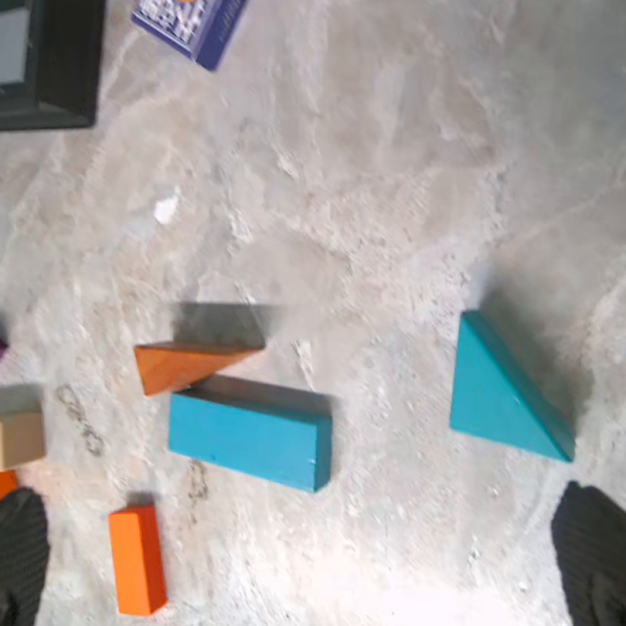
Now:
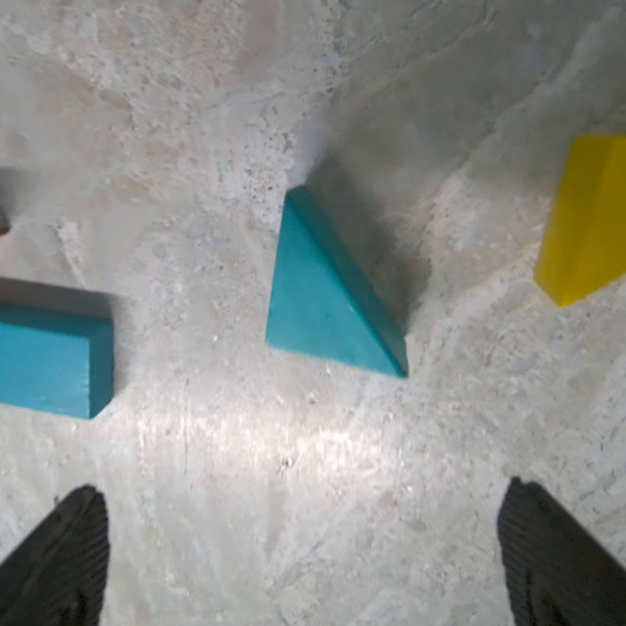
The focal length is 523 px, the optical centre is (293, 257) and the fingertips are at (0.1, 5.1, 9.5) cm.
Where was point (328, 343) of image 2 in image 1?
[500, 430]
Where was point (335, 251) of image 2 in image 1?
[502, 356]
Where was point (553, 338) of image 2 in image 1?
out of view
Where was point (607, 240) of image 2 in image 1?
out of view
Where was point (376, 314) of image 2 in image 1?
[542, 410]
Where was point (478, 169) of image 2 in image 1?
out of view
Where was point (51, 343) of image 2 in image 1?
[290, 428]
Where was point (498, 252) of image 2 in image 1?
out of view
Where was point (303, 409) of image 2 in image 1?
[487, 503]
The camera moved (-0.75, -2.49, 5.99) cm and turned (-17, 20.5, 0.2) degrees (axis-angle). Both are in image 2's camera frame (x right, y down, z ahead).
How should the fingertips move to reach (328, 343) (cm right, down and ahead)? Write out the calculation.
In image 1: (500, 430)
Lens distortion: small, but non-square pixels can throw off triangulation
Depth by eye ≈ 15.0 cm
Right of the camera ≈ 1.0 cm
Down from the camera ≈ 2.3 cm
From the fingertips = (right, down, depth) - fingertips = (1.0, 2.3, 15.0) - (0.1, 5.1, 9.5) = (0.9, -2.8, 5.5) cm
Would the fingertips close on that exact spot? no
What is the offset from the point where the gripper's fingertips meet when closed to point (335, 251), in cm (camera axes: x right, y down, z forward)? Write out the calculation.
In image 1: (502, 356)
Lens distortion: small, but non-square pixels can throw off triangulation
Depth by eye ≈ 15.4 cm
Right of the camera = (x - centre x) × depth / focal length = (335 - 293) × 15.4 / 523 = 1.2 cm
Down from the camera = (y - centre y) × depth / focal length = (251 - 257) × 15.4 / 523 = -0.2 cm
From the fingertips = (right, down, depth) - fingertips = (1.2, -0.2, 15.4) - (0.1, 5.1, 9.5) = (1.1, -5.3, 5.9) cm
Would the fingertips close on that exact spot? no
